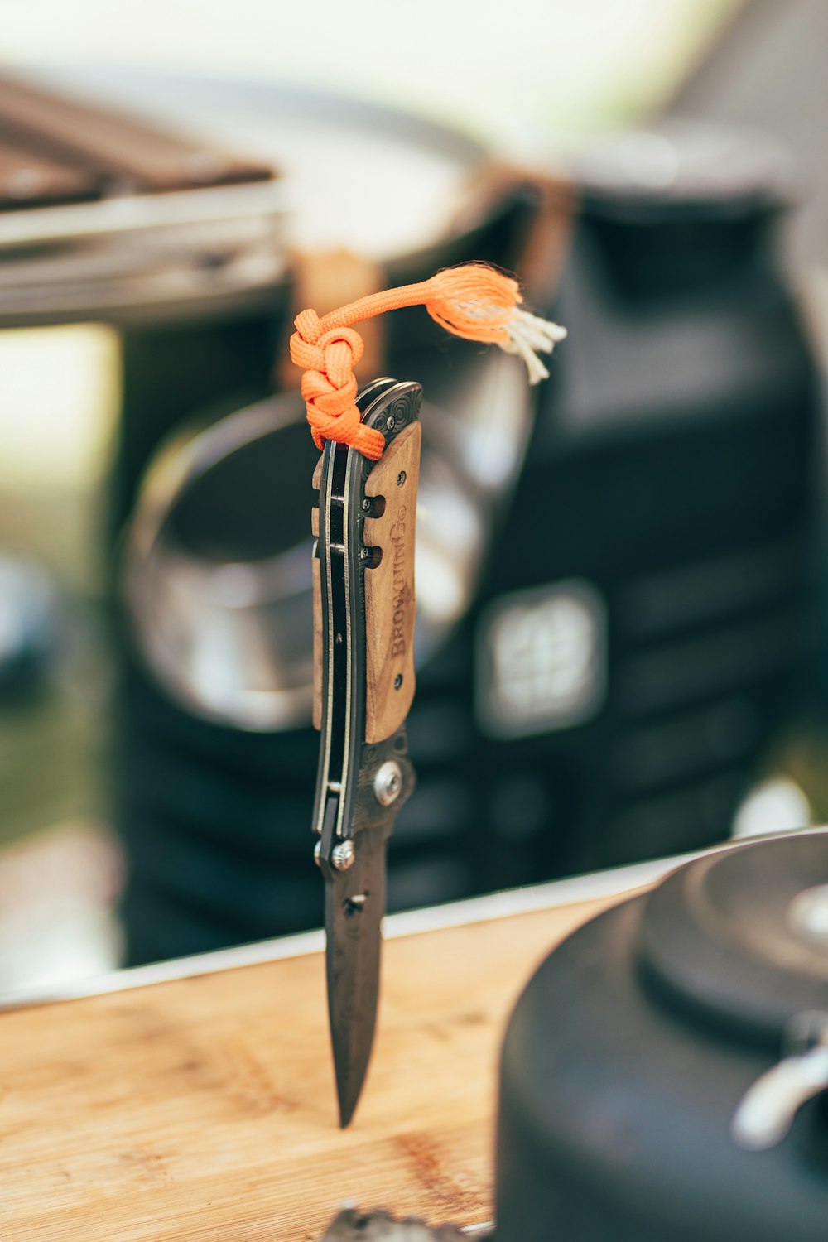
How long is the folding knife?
15.0 cm
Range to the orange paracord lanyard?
45.3 cm
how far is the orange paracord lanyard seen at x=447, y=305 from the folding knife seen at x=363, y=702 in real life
8.1 cm
